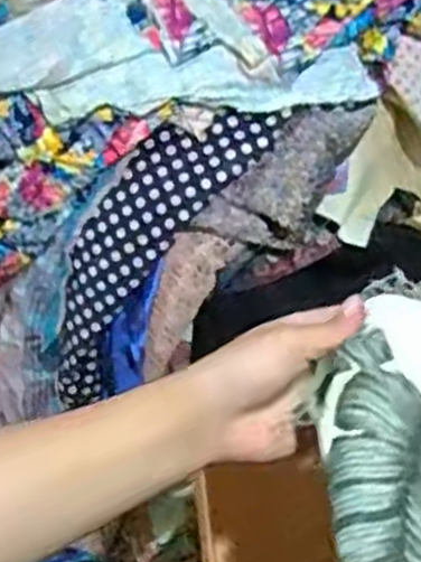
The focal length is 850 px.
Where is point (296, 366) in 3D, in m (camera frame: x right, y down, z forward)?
(0.045, 0.045, 0.457)

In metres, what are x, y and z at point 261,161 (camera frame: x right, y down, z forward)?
(0.050, -0.119, 0.855)

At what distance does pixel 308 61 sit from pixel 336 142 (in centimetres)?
8.6

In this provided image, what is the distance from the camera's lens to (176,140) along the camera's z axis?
862 mm

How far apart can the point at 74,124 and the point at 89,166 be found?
46 millimetres

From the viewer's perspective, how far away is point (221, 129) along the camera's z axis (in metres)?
0.862

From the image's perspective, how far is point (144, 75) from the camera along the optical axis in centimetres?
86.0

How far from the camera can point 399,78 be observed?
0.896 metres

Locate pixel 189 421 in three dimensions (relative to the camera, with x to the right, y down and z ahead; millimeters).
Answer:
(-11, 72, 441)

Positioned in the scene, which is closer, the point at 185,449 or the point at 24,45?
the point at 185,449

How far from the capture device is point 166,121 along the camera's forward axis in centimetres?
85.9

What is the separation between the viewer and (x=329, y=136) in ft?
2.823

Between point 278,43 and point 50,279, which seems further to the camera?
point 50,279

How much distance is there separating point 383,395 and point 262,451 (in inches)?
2.86

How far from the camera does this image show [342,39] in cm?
86.6

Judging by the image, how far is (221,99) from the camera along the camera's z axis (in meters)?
0.854

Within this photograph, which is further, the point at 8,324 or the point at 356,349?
the point at 8,324

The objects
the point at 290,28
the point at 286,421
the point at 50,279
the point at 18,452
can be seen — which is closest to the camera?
the point at 18,452

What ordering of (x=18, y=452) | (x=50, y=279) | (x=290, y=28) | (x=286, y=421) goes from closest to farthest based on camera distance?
(x=18, y=452), (x=286, y=421), (x=290, y=28), (x=50, y=279)

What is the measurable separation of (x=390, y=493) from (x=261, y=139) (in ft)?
1.713

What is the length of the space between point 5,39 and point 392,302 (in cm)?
64.8

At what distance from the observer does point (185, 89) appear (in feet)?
2.794

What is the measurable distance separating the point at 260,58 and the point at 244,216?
15.8cm
